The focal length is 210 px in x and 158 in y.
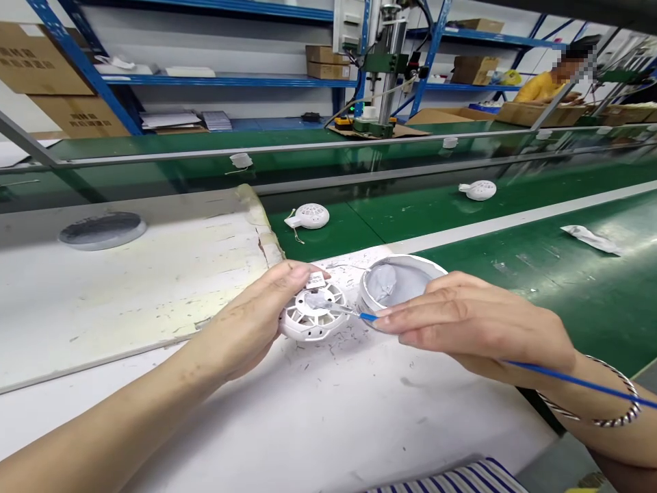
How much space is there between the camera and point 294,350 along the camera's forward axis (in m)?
0.250

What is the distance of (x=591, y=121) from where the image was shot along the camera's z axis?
121.6 centimetres

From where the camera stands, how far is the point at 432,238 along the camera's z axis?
0.401m

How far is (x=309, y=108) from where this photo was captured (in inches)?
91.59

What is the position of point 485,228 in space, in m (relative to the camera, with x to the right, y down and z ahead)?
(0.336, -0.051, 0.426)

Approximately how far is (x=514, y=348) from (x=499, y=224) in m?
0.484

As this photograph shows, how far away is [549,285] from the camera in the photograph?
1.035 ft

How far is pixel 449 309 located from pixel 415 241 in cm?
31.2

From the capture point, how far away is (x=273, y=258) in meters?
0.320

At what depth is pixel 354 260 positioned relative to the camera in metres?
0.349

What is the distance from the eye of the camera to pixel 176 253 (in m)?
0.355

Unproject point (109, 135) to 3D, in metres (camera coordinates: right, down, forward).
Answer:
(-1.548, -1.046, 1.684)

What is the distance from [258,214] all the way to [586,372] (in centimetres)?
44.4

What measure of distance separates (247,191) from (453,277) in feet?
1.573

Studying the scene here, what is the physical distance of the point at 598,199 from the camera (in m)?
0.490

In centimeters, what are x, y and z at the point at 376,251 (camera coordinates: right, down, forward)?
(8.5, 1.1, 36.8)

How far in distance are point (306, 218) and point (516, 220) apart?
1.556 ft
